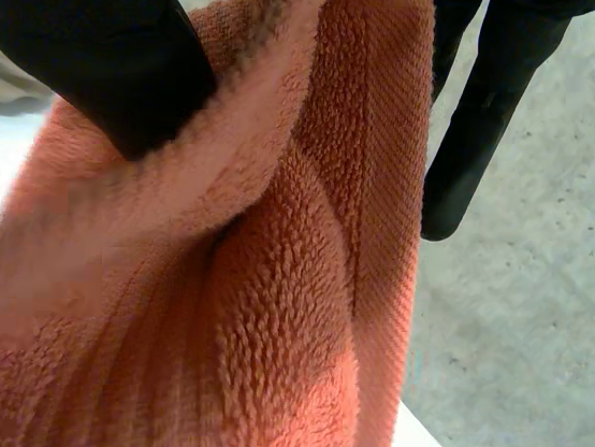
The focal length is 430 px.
Input: Estimate depth: the spot at pixel <549, 264>. I need it in millimetres. Answer in JSON.
Output: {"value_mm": 560}
Input: In this photo, does the spot at pixel <580, 246> lie less than 400 millimetres from the point the shot was taken from? Answer in JSON.
Output: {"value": false}
Input: What's the camera depth reading for the spot at pixel <584, 103>? I need it in millimetres. Answer in JSON.
Output: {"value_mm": 532}
Input: How much farther from the viewer is the spot at pixel <461, 427> than the spot at pixel <586, 245>? I need it in millimetres. Answer in JSON.
Output: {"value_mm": 81}
Input: I want to know how far the spot at pixel <462, 246> is from the camera. I need it in millimetres. Answer in JSON.
Output: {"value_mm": 606}
Input: The spot at pixel <571, 70> is how far from the camera? I need it in millimetres. Answer in JSON.
Output: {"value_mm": 536}
